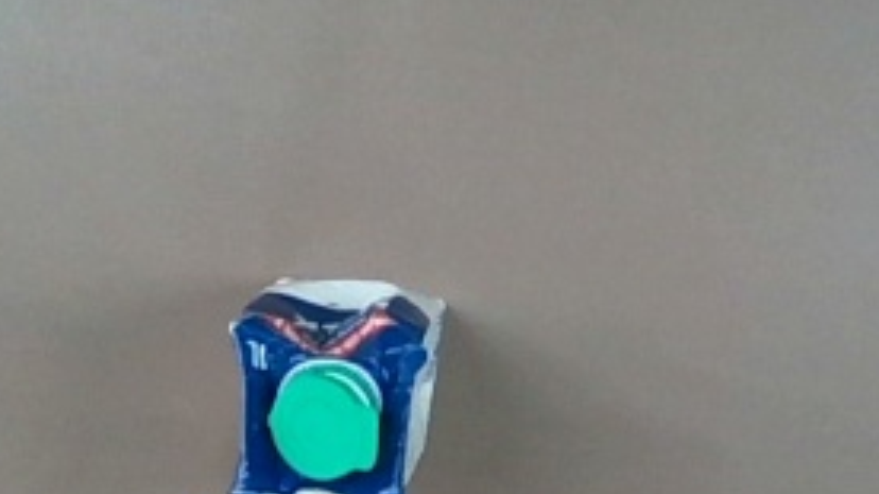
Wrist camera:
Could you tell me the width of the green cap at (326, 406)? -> 3.2 cm.
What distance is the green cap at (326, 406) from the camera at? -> 35.4 cm.
